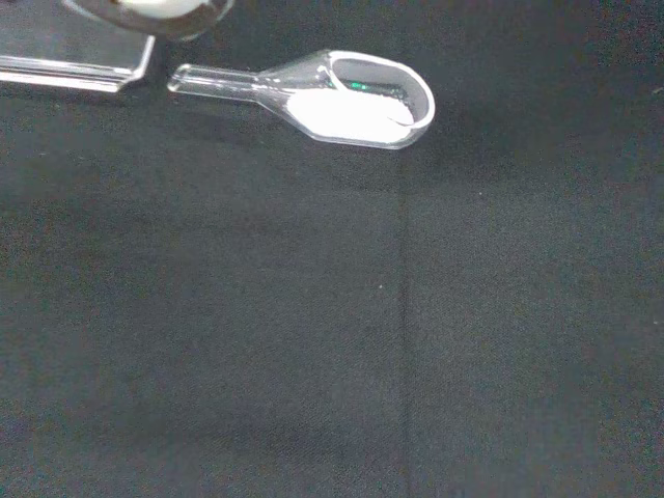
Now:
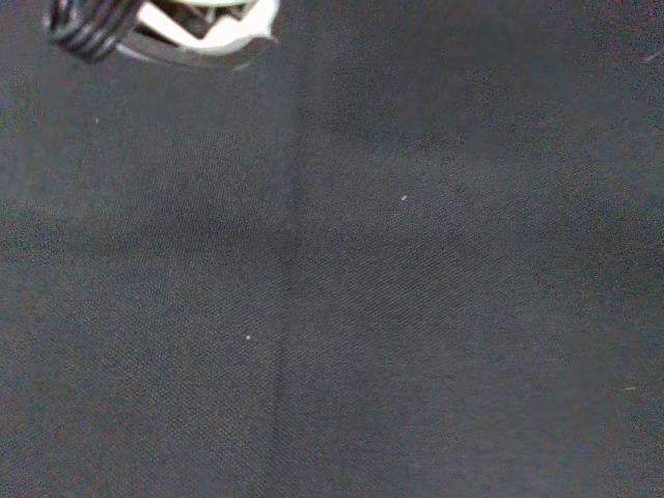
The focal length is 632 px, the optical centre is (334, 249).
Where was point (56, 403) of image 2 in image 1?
[257, 328]
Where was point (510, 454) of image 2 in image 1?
[568, 367]
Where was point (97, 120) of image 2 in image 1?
[260, 140]
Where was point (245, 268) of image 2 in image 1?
[372, 240]
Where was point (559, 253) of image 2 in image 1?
[597, 230]
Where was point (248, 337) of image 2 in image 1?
[379, 287]
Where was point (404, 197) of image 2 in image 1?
[481, 191]
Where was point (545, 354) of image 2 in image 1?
[589, 300]
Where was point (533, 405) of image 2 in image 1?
[583, 334]
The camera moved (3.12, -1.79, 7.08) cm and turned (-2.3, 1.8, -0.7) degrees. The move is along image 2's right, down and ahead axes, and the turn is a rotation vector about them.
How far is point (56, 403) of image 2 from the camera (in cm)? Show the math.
In image 1: (257, 328)
Lens distortion: small
Corrected for the turn = (257, 328) rotated by (2.3, -1.8, 0.7) degrees = (236, 302)
Shift in x = 236 - 56 = 180 px
Pixels from centre = 236 - 334 = -98 px
Depth = (focal length * move right - pixels from centre * move ahead) / shift = (632 * 3.12 - (-98) * 7.08) / 180 = (1971.84 - (-693.84)) / 180 = 2665.68 / 180 = 14.8 cm
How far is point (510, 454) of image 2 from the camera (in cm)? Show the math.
In image 1: (568, 367)
Lens distortion: small
Corrected for the turn = (568, 367) rotated by (2.3, -1.8, 0.7) degrees = (543, 342)
Shift in y = 342 - 454 = -112 px
Pixels from centre = 342 - 249 = 93 px
Depth = (focal length * move down - pixels from centre * move ahead) / shift = (632 * (-1.79) - 93 * 7.08) / (-112) = (-1131.28 - 658.44) / (-112) = -1789.72 / (-112) = 16.0 cm
